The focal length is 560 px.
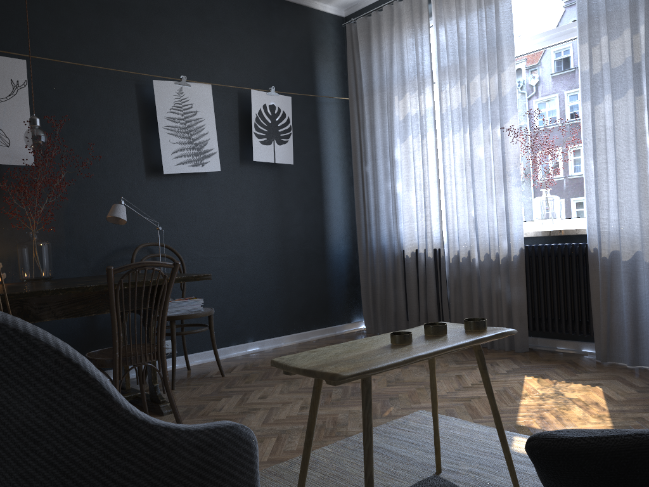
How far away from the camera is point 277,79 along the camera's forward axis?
477 centimetres

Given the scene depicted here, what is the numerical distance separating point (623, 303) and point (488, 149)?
1357mm

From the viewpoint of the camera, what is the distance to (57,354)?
2.58 feet

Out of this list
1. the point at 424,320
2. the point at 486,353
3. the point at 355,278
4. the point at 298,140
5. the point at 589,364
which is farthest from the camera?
the point at 355,278

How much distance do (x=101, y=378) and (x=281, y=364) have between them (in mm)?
695

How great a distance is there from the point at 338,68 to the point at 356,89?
1.33 feet

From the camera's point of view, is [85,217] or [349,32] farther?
[349,32]

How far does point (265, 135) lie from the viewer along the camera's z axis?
179 inches

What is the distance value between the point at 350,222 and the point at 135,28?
7.97 ft

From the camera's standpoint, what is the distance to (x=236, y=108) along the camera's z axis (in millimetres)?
4492

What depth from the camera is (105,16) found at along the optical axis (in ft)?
12.6

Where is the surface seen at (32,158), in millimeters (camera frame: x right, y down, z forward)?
(-1767, -567, 3402)

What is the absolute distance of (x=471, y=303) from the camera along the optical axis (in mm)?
4209

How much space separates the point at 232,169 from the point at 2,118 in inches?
64.3

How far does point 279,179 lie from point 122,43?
61.8 inches

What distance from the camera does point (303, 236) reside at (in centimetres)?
491

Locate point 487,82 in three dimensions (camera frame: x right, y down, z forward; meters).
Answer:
(1.15, -1.21, 3.98)

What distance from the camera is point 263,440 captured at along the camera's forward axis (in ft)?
8.10

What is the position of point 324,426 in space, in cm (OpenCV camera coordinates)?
(0, 81, 261)

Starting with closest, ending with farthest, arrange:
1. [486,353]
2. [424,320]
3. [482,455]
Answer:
[482,455] < [486,353] < [424,320]

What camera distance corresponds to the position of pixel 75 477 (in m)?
0.80

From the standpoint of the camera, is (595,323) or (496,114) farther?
(496,114)
